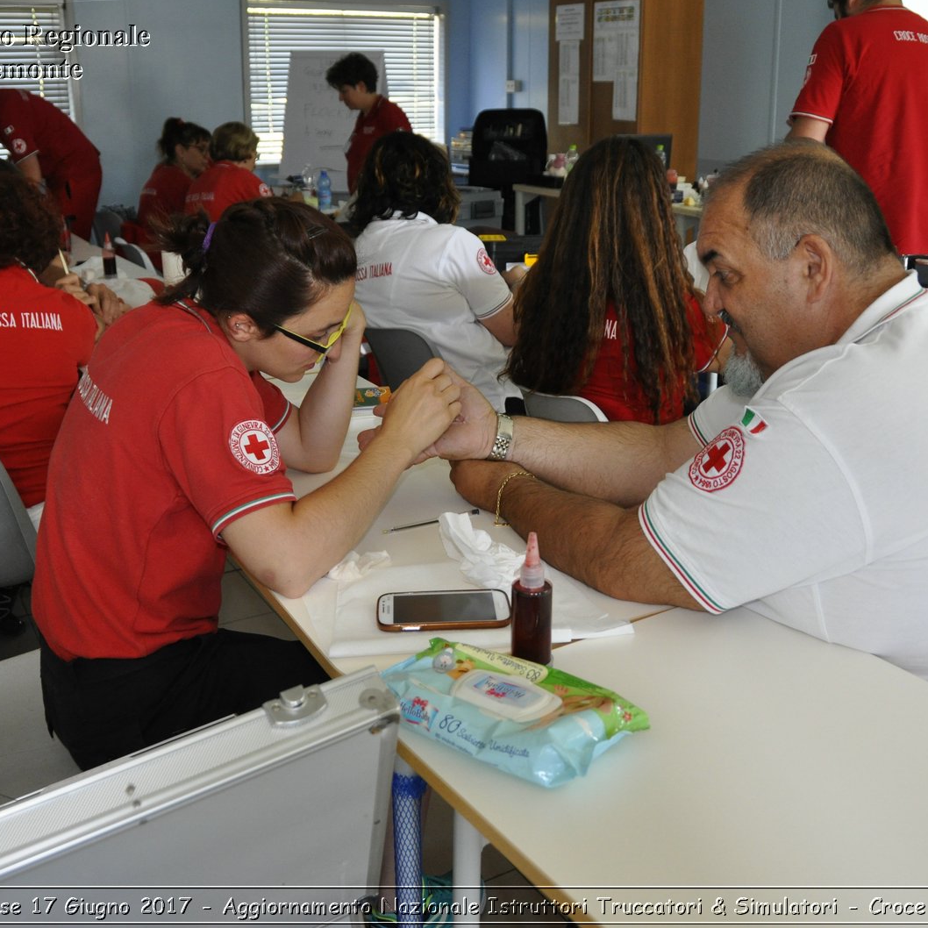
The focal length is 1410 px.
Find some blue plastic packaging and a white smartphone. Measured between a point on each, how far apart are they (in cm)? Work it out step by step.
Blue plastic packaging: pixel (497, 733), depth ≈ 127.3 cm
White smartphone: pixel (442, 610), depth ≈ 152.6 cm
Offset across the image ≈ 10.2 cm
Depth offset = 152.6 - 127.3 = 25.3 cm
Distance = √(offset across the image² + depth offset²) = √(10.2² + 25.3²) = 27.3 cm
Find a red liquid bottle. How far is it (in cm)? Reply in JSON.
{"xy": [532, 610], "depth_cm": 141.5}
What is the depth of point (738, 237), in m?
1.560
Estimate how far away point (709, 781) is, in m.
1.267
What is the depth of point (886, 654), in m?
1.487
